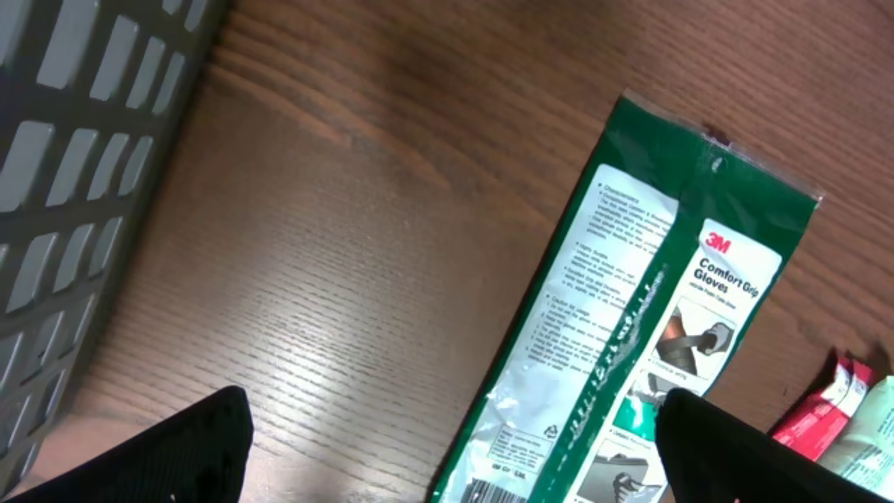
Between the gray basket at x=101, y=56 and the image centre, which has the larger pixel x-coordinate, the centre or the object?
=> the centre
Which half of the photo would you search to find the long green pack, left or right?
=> right
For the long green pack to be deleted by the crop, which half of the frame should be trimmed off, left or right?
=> right
